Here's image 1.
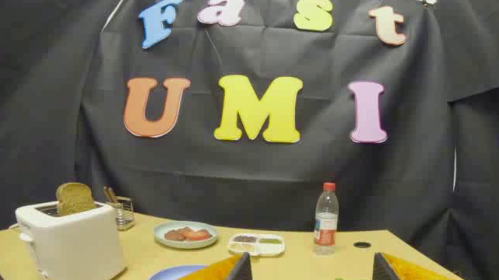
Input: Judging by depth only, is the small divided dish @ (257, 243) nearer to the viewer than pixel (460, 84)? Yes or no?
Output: yes
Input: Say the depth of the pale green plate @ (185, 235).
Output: 68.9 centimeters
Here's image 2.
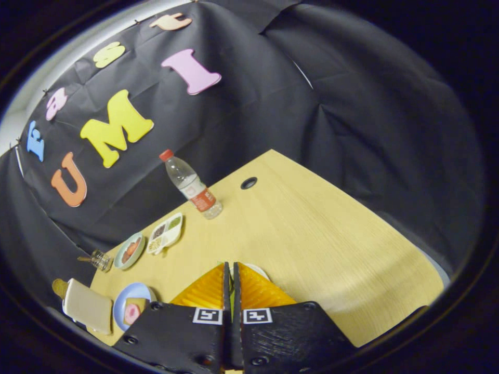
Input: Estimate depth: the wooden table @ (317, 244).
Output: 22.6 centimeters
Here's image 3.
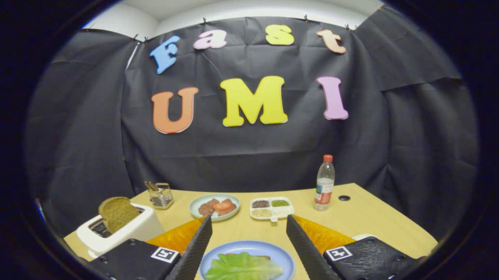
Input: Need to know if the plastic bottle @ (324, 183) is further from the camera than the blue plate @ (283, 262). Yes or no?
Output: yes
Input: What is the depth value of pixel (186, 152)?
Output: 83.6 centimeters
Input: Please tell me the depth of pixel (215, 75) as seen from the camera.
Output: 84.2 centimeters
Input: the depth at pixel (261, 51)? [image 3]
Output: 81.9 centimeters
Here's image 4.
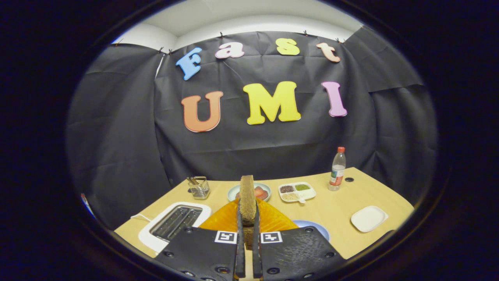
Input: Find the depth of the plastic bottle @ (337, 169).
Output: 44.1 centimeters
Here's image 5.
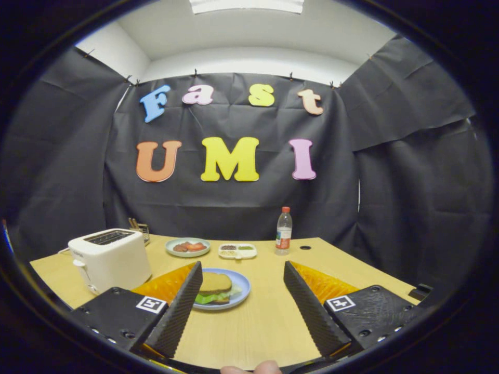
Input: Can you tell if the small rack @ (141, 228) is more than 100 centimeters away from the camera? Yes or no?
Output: no
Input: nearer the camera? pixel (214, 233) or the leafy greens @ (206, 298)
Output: the leafy greens @ (206, 298)
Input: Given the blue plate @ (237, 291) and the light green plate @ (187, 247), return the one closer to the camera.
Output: the blue plate
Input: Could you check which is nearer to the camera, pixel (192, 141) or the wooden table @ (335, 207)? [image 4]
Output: the wooden table @ (335, 207)
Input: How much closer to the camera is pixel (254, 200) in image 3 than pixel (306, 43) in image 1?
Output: 47.6 centimeters
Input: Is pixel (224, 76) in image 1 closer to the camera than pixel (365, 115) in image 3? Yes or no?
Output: no
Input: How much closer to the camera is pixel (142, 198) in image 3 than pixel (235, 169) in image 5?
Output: 43.3 centimeters
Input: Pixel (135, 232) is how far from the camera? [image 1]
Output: 71.8 centimeters
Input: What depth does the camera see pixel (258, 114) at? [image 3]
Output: 84.3 centimeters
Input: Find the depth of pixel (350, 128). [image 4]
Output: 75.8 centimeters
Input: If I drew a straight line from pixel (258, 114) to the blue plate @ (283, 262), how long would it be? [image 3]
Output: 78.0 centimeters
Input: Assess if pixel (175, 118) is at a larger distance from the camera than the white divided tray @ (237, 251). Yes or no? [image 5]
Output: yes
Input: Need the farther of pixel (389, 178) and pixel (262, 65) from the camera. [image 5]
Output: pixel (262, 65)
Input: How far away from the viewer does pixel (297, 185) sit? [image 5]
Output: 105.7 centimeters
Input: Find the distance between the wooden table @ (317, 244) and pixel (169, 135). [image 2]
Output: 73.0 centimeters
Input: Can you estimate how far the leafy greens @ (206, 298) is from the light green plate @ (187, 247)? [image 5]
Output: 39.1 centimeters
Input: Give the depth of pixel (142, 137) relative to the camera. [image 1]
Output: 107.2 centimeters
